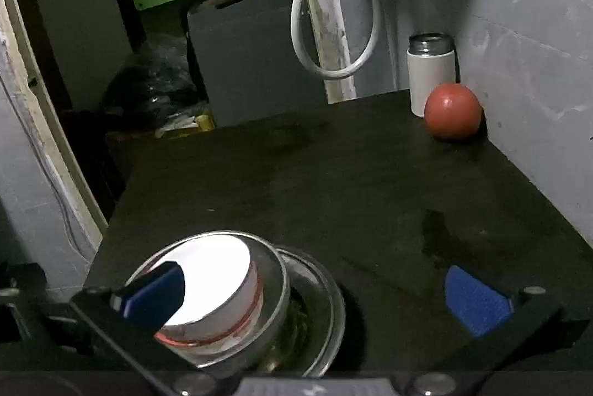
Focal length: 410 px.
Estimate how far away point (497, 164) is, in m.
0.42
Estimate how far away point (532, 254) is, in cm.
30.1
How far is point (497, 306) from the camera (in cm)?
9.4
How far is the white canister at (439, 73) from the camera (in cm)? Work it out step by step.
Real size ≈ 6.8 cm
Edge pixels: (408, 76), (458, 72)
Size in the image = √((458 − 408)² + (76 − 72)²) = 50 px
Depth = focal length × real size / size in the image = 410 × 6.8 / 50 = 55.8 cm
